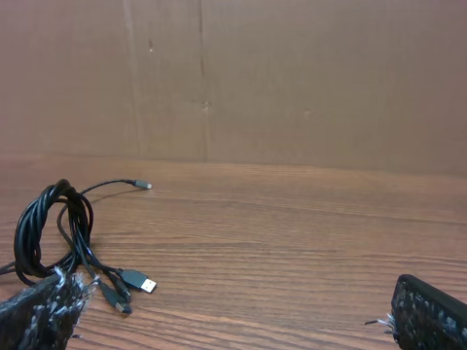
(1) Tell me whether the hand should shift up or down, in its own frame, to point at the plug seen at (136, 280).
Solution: down
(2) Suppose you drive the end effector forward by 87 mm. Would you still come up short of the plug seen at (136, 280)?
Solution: yes
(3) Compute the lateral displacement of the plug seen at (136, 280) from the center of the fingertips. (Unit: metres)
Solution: 0.114 m to the left
